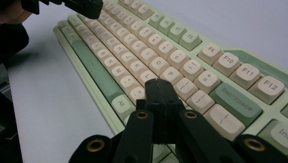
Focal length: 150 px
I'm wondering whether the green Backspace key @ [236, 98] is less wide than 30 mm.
yes

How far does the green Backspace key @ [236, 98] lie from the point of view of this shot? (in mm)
around 118 mm

